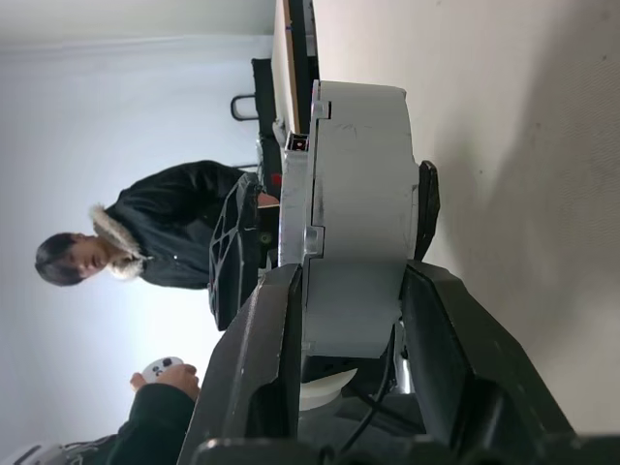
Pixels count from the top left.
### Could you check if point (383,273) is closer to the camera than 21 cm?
Yes.

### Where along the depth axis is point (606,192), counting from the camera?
11.4 cm.

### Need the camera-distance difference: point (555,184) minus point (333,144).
3.8 cm.

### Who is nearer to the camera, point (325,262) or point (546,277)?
Point (325,262).

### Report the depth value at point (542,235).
14.5 cm.

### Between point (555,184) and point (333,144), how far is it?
9.1 cm.

